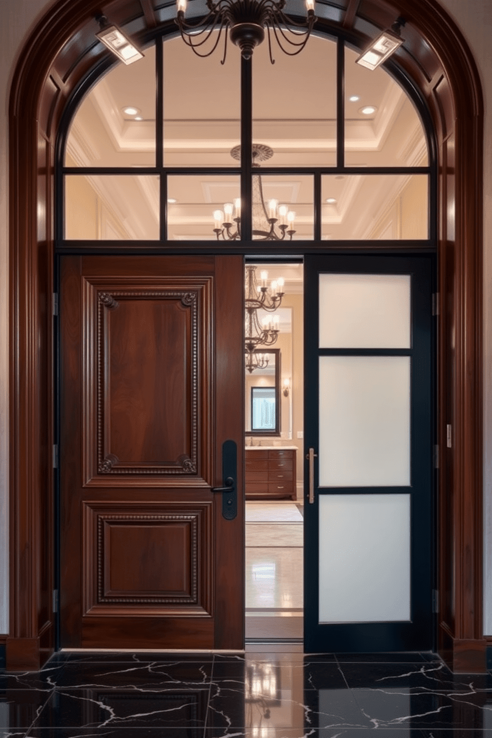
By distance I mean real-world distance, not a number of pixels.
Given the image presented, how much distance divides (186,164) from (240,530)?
6.81ft

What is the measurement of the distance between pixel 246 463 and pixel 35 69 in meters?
7.08

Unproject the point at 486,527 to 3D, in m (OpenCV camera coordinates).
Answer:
(1.24, 0.82, 3.54)

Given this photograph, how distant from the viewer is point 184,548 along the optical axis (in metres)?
3.79

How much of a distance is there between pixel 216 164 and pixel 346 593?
8.24ft

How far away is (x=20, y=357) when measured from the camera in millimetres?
3537

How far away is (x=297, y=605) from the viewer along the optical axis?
4.68 metres

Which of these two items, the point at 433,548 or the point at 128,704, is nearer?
the point at 128,704

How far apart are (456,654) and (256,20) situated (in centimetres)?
308

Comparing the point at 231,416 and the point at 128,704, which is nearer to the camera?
the point at 128,704

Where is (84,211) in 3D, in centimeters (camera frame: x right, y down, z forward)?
(-92, -90, 390)

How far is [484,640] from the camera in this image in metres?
3.49

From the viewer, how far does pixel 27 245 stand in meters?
3.54

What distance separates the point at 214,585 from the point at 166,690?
65 centimetres

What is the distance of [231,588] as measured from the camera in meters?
3.76

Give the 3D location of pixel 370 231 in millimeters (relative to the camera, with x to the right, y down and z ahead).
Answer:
(699, -771, 3824)

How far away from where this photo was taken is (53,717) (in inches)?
116

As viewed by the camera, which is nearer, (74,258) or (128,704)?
(128,704)

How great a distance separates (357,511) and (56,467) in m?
1.69

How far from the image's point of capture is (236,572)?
3.76m

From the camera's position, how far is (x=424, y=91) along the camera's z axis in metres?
3.88
